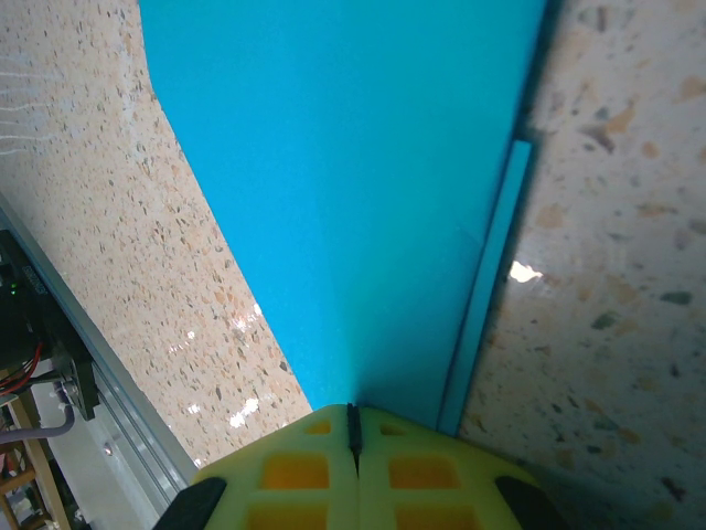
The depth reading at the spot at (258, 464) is 0.067 m.
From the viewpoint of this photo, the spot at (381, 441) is 0.074 m away.
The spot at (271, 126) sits 0.085 m from the camera.
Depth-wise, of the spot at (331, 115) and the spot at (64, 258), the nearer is the spot at (331, 115).
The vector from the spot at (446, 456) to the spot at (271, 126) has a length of 0.068 m.
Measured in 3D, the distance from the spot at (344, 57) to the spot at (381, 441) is 0.063 m.
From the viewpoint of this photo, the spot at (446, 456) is 0.070 m away.
